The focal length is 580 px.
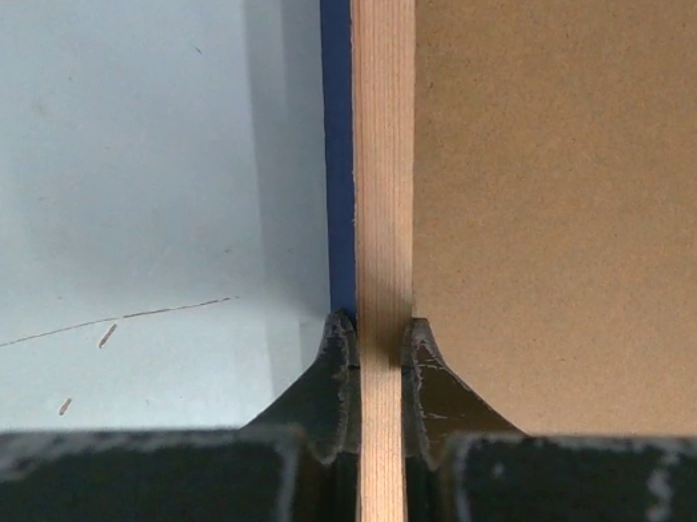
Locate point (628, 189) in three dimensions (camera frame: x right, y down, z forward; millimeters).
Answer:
(92, -23, 181)

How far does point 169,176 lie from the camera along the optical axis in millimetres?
131

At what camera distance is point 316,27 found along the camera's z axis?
0.435ft

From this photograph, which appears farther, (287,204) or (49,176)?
(287,204)

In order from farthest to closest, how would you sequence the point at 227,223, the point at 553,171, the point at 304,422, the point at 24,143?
the point at 553,171 → the point at 227,223 → the point at 24,143 → the point at 304,422

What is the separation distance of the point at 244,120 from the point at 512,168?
2.99 inches

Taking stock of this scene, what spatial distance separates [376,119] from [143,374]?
82 millimetres

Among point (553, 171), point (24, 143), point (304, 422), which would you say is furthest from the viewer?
point (553, 171)

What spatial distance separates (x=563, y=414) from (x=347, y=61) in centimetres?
14.7

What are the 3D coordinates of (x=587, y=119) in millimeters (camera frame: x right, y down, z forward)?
(71, -42, 166)

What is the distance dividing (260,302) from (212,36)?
0.064 meters

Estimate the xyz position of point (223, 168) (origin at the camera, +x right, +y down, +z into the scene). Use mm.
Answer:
(-29, -21, 135)

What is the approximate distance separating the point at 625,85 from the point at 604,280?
0.064m

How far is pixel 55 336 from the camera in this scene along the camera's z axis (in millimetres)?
132

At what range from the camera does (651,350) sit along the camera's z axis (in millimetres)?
210

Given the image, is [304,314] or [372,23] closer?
[372,23]

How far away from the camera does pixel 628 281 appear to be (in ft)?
0.635

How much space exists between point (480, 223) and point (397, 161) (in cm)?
4.5

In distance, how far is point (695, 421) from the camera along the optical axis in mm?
237

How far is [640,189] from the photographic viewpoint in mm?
183

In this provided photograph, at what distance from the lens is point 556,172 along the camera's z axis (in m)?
0.167

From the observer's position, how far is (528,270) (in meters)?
0.175

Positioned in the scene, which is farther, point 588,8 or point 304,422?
point 588,8
